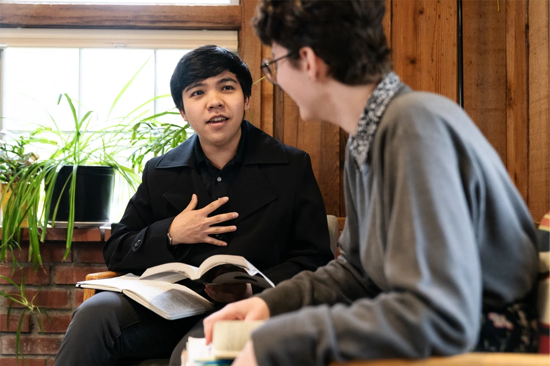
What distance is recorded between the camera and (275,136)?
2324 millimetres

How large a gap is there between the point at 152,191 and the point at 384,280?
1127mm

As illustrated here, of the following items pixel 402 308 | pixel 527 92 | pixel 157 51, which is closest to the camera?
pixel 402 308

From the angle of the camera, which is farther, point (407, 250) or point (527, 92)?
point (527, 92)

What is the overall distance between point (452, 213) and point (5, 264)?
6.73ft

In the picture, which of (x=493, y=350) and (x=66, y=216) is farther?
(x=66, y=216)

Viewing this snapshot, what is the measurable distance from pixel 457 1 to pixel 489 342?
4.88 ft

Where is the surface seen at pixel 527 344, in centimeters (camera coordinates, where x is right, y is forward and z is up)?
(44, 88, -28)

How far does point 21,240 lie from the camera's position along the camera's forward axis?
2123 millimetres

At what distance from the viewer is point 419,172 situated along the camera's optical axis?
0.72m

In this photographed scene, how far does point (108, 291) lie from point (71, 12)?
4.65ft

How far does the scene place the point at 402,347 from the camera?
657 mm

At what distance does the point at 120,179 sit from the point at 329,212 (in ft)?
3.13

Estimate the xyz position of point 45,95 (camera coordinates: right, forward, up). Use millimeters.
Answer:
(-1128, 2467, 430)

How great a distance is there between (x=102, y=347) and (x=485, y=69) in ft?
6.36

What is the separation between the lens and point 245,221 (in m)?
1.72

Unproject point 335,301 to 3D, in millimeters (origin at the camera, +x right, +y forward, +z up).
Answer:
(131, 1094, -258)

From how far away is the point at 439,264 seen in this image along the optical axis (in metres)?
0.68

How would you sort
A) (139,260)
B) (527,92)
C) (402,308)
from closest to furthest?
(402,308), (139,260), (527,92)

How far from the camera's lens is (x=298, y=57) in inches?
37.5

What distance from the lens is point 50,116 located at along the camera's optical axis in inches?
88.7

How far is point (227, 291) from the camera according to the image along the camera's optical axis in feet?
4.80

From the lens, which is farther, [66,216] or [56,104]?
[56,104]
